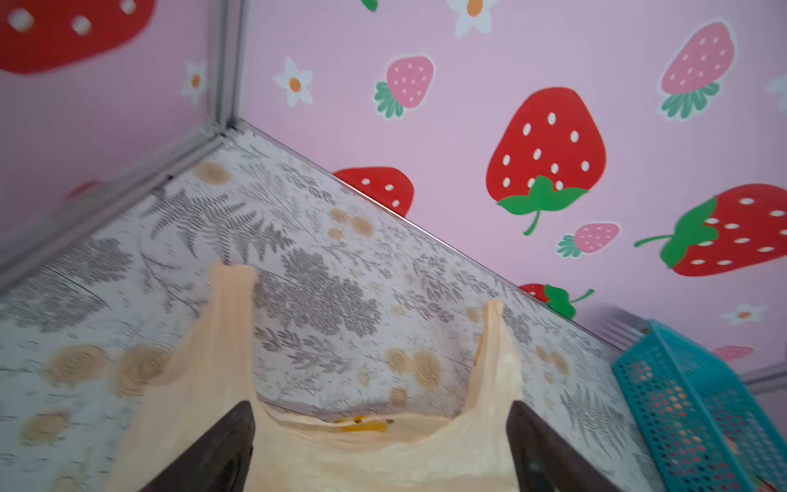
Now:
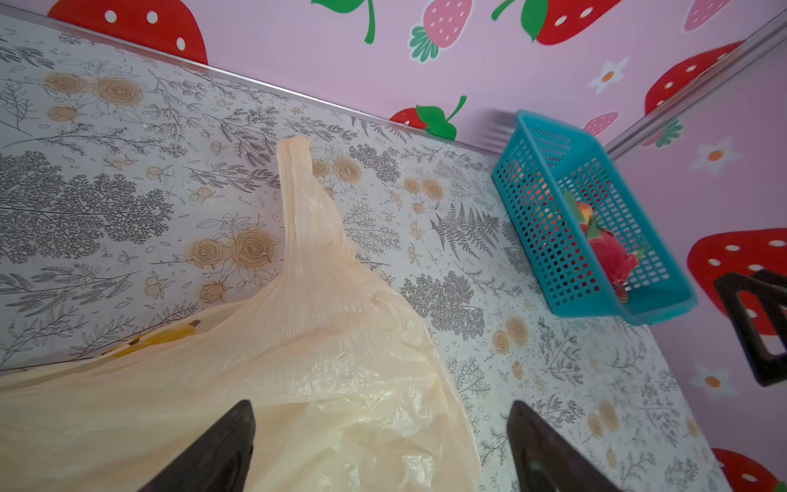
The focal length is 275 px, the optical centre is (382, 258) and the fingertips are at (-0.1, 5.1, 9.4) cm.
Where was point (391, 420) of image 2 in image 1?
out of view
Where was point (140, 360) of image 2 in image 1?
[366, 439]
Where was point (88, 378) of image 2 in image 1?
[335, 441]
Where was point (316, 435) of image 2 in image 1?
out of view
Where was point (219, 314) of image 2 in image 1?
[405, 420]
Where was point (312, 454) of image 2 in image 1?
out of view
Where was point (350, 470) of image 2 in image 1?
out of view
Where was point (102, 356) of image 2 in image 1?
[336, 423]
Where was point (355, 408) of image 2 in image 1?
out of view
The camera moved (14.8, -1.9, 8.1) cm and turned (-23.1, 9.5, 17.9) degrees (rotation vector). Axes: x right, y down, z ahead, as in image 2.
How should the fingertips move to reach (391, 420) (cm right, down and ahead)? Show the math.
In image 1: out of view, so can't triangulate
Depth by eye ≈ 26.9 cm
Right of the camera ≈ 0.9 cm
Down from the camera ≈ 14.8 cm
From the fingertips = (right, down, depth) − fingertips = (0.9, 14.8, 26.9) − (-0.1, 5.1, 9.4) = (1.0, 9.7, 17.5) cm
Is that point where the fingertips would close? no
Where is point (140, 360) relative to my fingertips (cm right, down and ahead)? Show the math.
In image 1: (366, 439)
Lens distortion: small
Corrected for the turn = (366, 439) rotated by (23.1, -9.5, -17.9) degrees = (359, 313)
Shift in x = 359 − 140 = 219 px
Pixels from centre = 359 − 382 = -23 px
Depth = (focal length × move right − pixels from centre × move ahead) / shift = (275 × 14.8 − (-23) × 8.1) / 219 = (4070 − (-186.3)) / 219 = 4256.3 / 219 = 19.4 cm
Right of the camera ≈ -17.1 cm
Down from the camera ≈ 6.7 cm
From the fingertips = (right, down, depth) − fingertips = (-17.1, 6.7, 19.4) − (-0.1, 5.1, 9.4) = (-17.0, 1.6, 10.0) cm
Is that point where the fingertips would close? no
